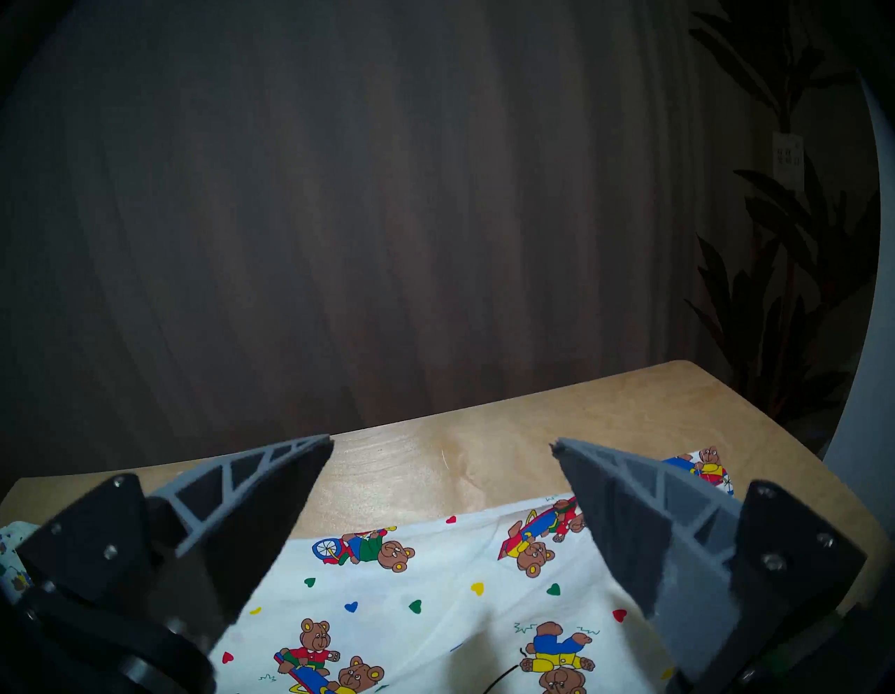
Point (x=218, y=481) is 20.6 centimeters above the table.
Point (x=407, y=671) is 0.0 centimeters above the table.
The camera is 25.6 centimeters above the table.
